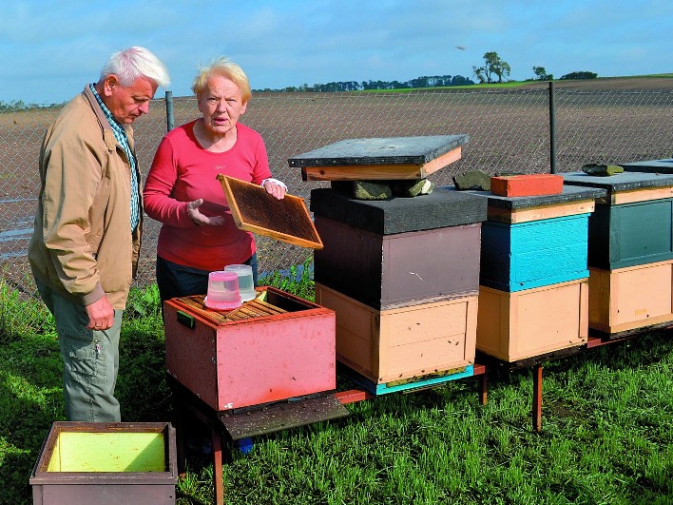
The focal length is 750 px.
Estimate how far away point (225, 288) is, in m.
3.564
